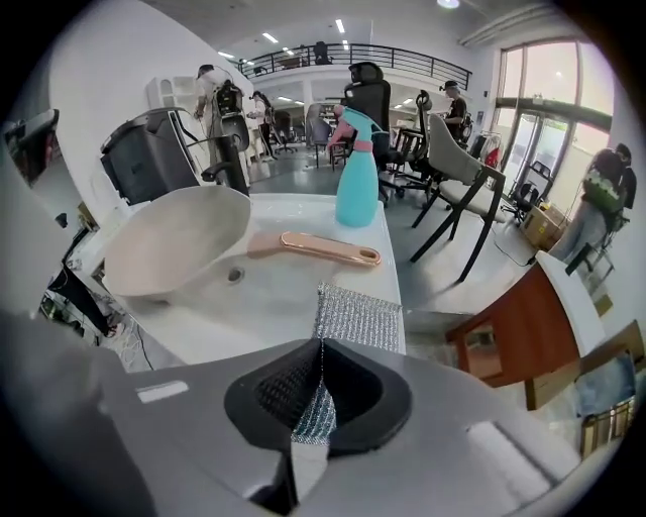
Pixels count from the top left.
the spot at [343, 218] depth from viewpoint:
0.283 m.
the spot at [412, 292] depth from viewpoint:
0.740 m.
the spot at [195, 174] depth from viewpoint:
0.941 m.
